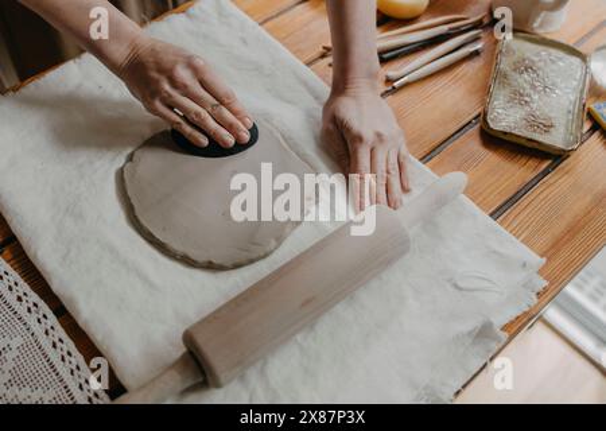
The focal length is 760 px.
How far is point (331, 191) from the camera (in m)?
0.95
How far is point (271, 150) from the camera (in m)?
0.97
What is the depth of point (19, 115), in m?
1.00
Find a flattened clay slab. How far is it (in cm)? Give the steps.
Position in the image: (205, 201)
Endpoints: (127, 197), (310, 202)
Span in pixels = √((310 − 127)² + (202 − 197)²) = 183 px
Actual span ≈ 22.0 cm
Distance = focal length × actual span ÷ span in pixels = 760 × 22.0 ÷ 183 = 91.4 cm
